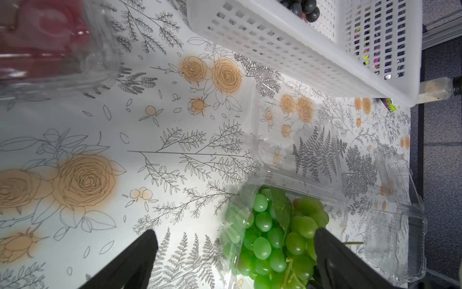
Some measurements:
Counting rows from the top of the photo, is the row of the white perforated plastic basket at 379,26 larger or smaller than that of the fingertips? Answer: Smaller
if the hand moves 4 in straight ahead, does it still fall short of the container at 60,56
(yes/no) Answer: No
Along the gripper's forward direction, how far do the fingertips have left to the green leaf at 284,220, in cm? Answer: Approx. 6.1 cm
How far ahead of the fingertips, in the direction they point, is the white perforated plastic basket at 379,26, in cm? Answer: Approx. 25.9 cm
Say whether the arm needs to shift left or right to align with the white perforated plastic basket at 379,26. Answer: Right
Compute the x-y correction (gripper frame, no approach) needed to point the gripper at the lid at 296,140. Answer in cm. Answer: Right 10.0 cm and down 2.4 cm
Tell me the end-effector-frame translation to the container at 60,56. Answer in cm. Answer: Left 10.1 cm, up 8.8 cm and forward 4.3 cm
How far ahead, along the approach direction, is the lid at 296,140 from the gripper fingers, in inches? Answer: Approx. 6.7 in
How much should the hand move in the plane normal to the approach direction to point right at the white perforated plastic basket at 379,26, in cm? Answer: Right 24.2 cm and up 12.9 cm
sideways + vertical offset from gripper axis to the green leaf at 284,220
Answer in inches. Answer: Right 2.2 in and down 2.5 in
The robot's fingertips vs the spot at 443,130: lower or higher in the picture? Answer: Lower
